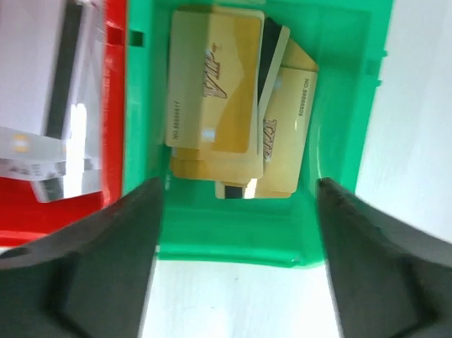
how far is the green bin at pixel 245,231 away from the gripper tips
Answer: Around 10.7cm, I'd say.
